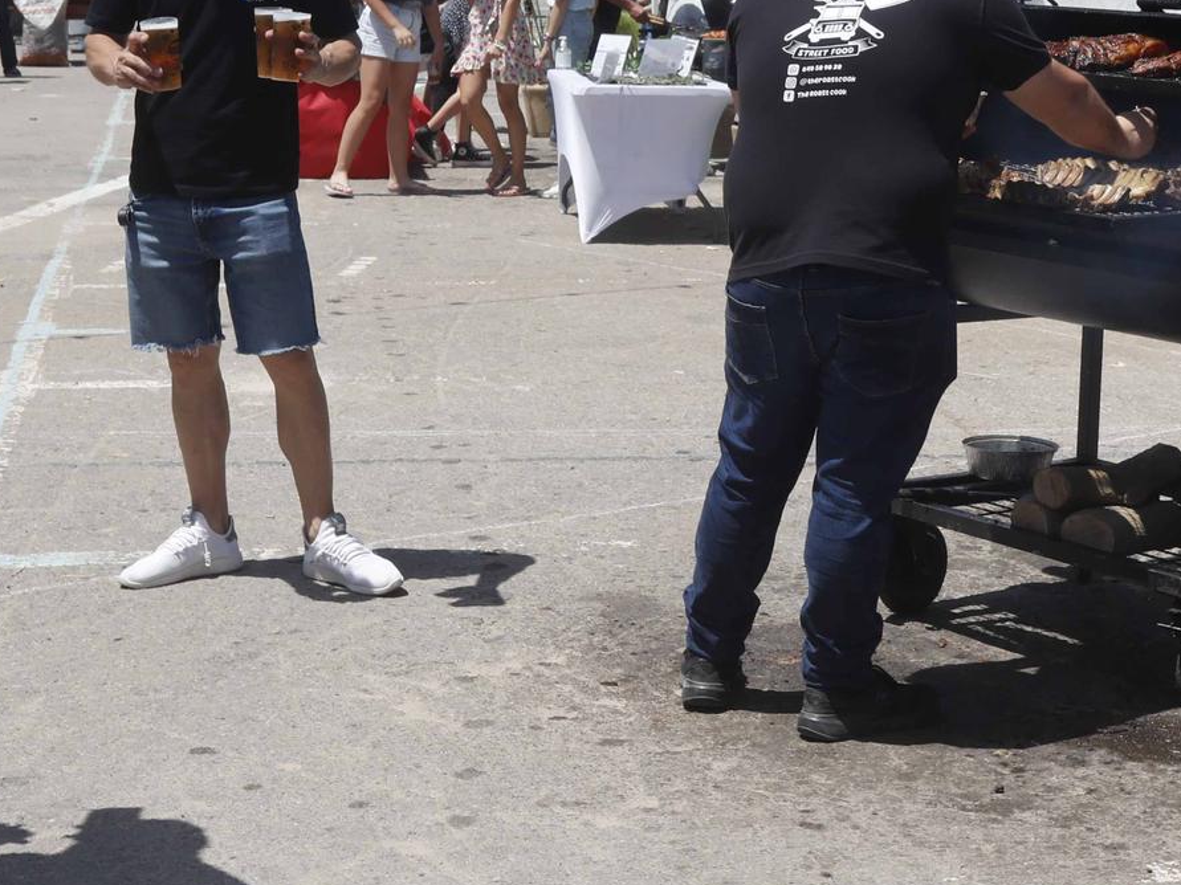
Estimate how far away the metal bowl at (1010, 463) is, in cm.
613.7
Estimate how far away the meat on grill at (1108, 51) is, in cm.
614.8
